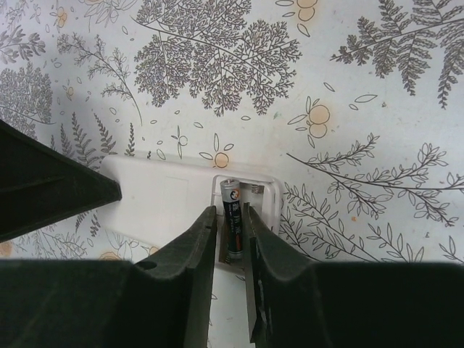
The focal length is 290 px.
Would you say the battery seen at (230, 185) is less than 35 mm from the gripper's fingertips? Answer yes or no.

Yes.

